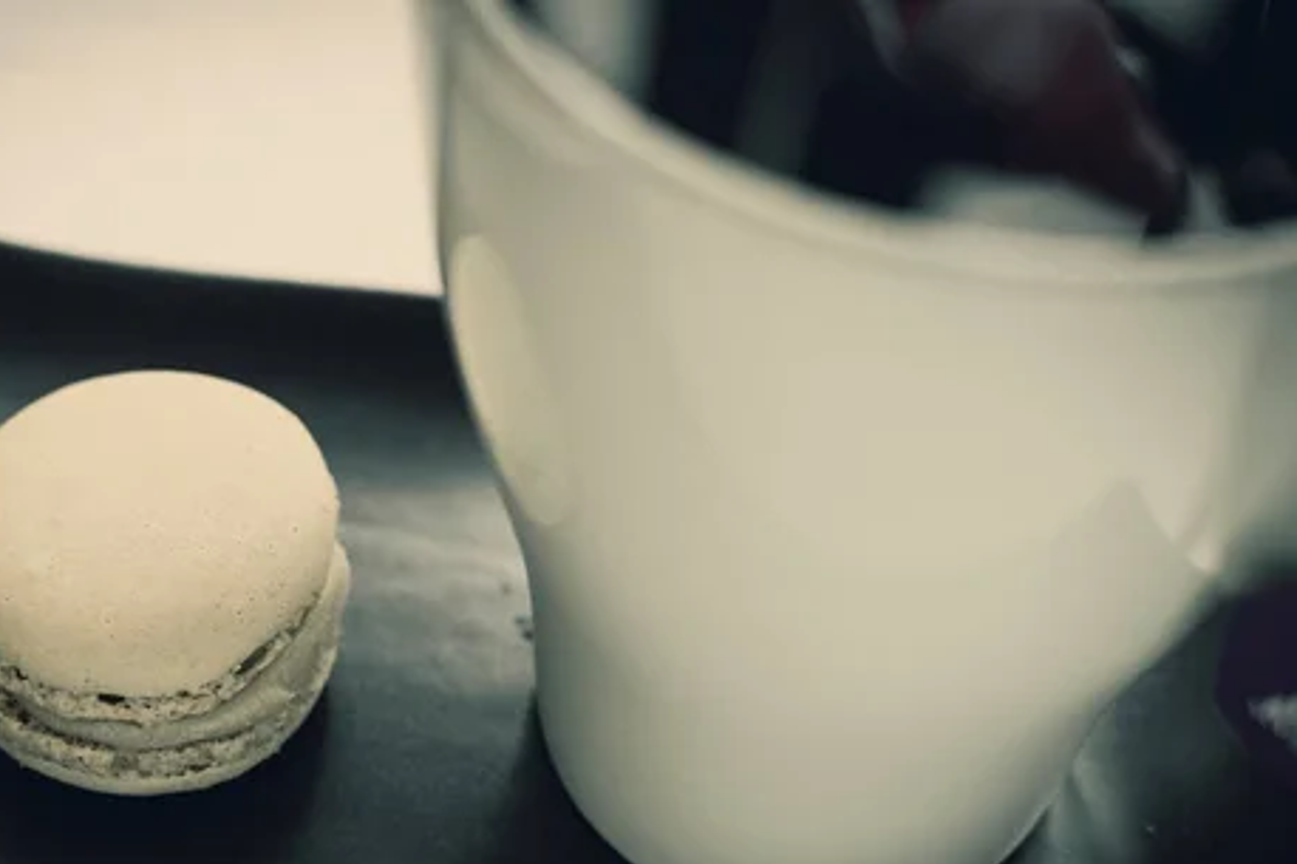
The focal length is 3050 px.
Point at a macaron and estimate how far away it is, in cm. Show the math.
Location: (145, 582)
Opposite edges: (89, 786), (202, 378)
Size in the image = sqrt((202 - 89)^2 + (786 - 378)^2) = 423 px
Physical size ≈ 4.7 cm
Distance from the camera = focal length * physical size / size in the image = 3050 * 4.7 / 423 = 33.9 cm
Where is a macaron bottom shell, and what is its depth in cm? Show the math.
Location: (168, 743)
Opposite edges: (1, 749), (327, 684)
Size in the image = sqrt((327 - 1)^2 + (749 - 684)^2) = 332 px
Physical size ≈ 3.7 cm
Distance from the camera = focal length * physical size / size in the image = 3050 * 3.7 / 332 = 34.0 cm
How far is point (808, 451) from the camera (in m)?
0.26
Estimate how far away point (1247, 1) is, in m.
0.25
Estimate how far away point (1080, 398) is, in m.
0.25
